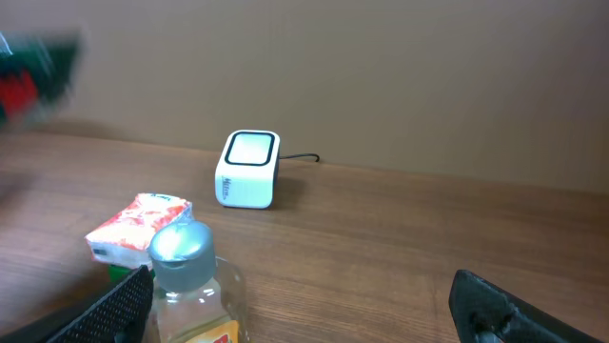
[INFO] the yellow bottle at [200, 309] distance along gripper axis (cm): 4.6
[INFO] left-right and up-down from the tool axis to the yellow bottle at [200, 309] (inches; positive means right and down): -2.1, 2.5
